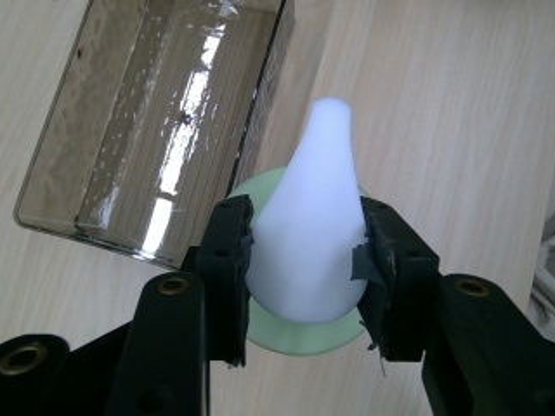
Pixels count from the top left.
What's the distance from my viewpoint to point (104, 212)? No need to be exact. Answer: Point (104, 212) is at a depth of 35 cm.
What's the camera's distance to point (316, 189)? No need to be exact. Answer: The range from the camera to point (316, 189) is 9 cm.
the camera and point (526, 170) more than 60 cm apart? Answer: no
